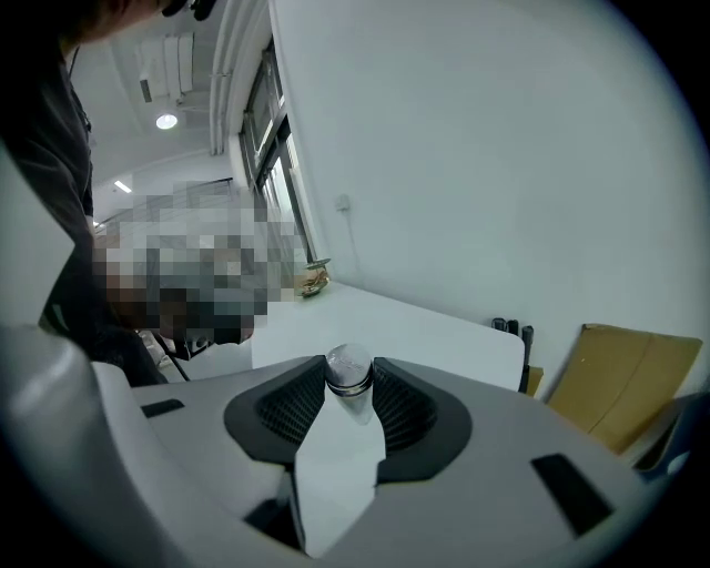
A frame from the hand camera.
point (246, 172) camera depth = 372.1 centimetres
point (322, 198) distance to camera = 104.9 centimetres
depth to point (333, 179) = 90.1 centimetres
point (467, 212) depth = 46.9 centimetres
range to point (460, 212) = 48.5 centimetres
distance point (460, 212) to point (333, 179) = 72.4 centimetres
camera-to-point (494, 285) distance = 47.2 centimetres
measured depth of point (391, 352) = 41.8 centimetres
